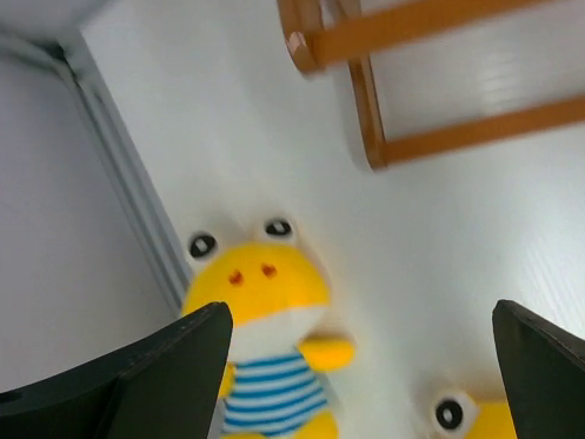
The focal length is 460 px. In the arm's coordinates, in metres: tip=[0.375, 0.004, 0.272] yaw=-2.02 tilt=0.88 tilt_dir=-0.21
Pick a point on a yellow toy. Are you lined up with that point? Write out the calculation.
Yellow toy: pixel (276, 293)
Spot straight below the gripper: (447, 267)
Error right in the picture: about -0.124 m
Error up in the picture: about -0.017 m
Picture right, in the arm's axes = (cos(yaw), sin(yaw)) = (cos(-2.02), sin(-2.02)) = (-0.434, -0.901)
Picture up, in the arm's axes = (-sin(yaw), cos(yaw)) = (0.901, -0.434)
Move = error right * picture right + error up * picture up = -0.124 * (-0.434, -0.901) + (-0.017) * (0.901, -0.434) = (0.038, 0.119) m
Target = tip + move = (0.375, 0.004) + (0.038, 0.119) = (0.413, 0.123) m
Length of the move = sqrt(0.038^2 + 0.119^2) = 0.125 m
Lined up (within 0.02 m)? 0.125 >= 0.02, so no
